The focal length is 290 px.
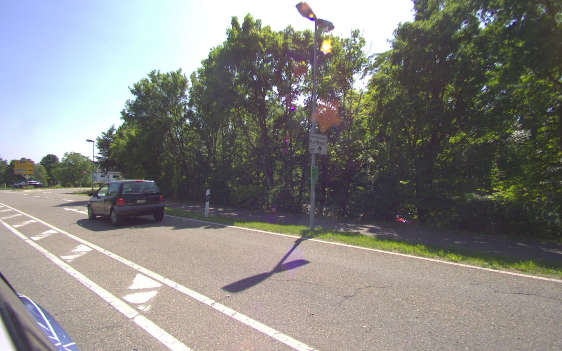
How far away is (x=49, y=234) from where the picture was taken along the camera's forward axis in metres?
7.79

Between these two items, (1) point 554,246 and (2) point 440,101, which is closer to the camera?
(1) point 554,246

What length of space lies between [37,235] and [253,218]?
7.39 metres

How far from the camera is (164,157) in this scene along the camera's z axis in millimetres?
29157

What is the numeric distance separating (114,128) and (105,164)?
5.62 m

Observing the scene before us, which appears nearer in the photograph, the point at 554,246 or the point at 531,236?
the point at 554,246

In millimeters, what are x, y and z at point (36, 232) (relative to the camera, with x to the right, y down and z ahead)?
(-6656, 1571, 8080)

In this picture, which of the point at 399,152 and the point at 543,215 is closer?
the point at 543,215

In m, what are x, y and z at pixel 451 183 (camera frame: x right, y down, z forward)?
(6.45, 0.31, 10.78)

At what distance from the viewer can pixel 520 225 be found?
947cm

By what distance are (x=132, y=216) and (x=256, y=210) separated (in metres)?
9.04

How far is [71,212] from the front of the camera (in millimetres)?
13037

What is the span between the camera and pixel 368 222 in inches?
474

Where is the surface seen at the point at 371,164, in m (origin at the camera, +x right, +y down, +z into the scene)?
(4.46, -0.47, 13.71)

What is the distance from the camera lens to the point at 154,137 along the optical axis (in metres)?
22.9

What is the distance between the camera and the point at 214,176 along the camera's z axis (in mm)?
21090

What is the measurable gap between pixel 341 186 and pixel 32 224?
12.2m

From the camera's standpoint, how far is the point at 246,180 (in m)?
19.8

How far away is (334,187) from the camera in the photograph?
1553 cm

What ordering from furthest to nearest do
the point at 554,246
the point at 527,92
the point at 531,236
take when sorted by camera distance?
the point at 527,92, the point at 531,236, the point at 554,246

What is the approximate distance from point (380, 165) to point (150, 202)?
32.4ft

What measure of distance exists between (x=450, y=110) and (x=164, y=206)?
379 inches

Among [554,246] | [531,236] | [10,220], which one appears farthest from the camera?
[10,220]
